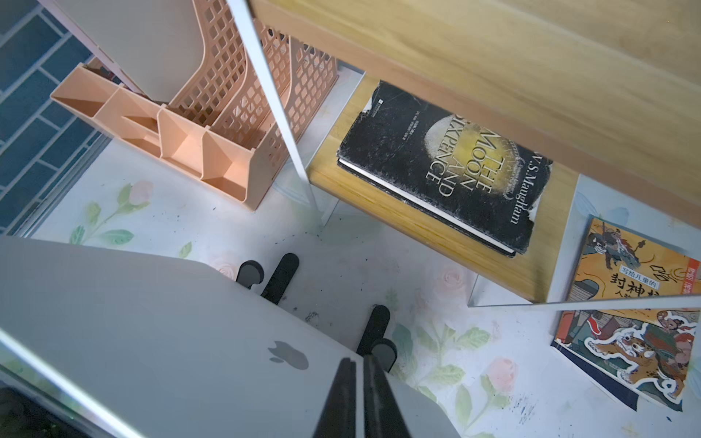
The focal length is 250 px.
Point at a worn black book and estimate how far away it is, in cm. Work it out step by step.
Location: (444, 166)
Endpoints: (356, 117), (532, 210)
Size in pixels = sqrt((532 - 356)^2 + (210 - 117)^2) = 199 px
Actual size ≈ 20.9 cm
Depth = focal length * actual size / size in pixels = 250 * 20.9 / 199 = 26.3 cm
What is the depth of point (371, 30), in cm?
11.3
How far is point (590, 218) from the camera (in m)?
0.468
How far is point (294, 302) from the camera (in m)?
0.400
